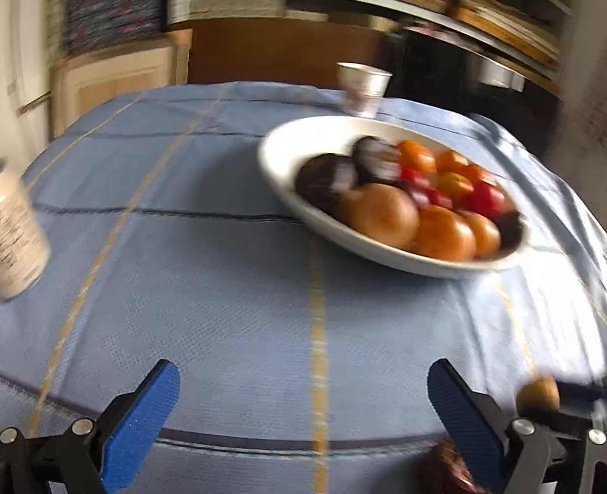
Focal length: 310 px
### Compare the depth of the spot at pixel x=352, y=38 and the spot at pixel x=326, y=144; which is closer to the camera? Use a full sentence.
Of the spot at pixel x=326, y=144 and the spot at pixel x=352, y=38, the one nearer the lens is the spot at pixel x=326, y=144.

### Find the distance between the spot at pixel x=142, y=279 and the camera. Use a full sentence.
From the lens, the spot at pixel x=142, y=279 is about 18.1 cm away.

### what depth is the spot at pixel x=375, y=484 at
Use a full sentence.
The distance between the lens and the spot at pixel x=375, y=484 is 10.8 cm.

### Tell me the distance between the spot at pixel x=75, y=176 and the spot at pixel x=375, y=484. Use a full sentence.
Between the spot at pixel x=75, y=176 and the spot at pixel x=375, y=484, the distance is 37.8 cm.

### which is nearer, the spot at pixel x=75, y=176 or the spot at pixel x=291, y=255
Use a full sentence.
Weighing the spot at pixel x=75, y=176 against the spot at pixel x=291, y=255 for camera distance, the nearer is the spot at pixel x=291, y=255.

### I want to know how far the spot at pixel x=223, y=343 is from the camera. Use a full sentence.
Relative to the camera, the spot at pixel x=223, y=343 sits at a depth of 15.8 cm.

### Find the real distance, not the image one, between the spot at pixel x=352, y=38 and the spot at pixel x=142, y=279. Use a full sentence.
The distance of the spot at pixel x=352, y=38 from the spot at pixel x=142, y=279 is about 127.9 cm.

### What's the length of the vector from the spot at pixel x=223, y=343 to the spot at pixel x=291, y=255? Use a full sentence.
In the real scene, the spot at pixel x=223, y=343 and the spot at pixel x=291, y=255 are separated by 8.0 cm, point to point.

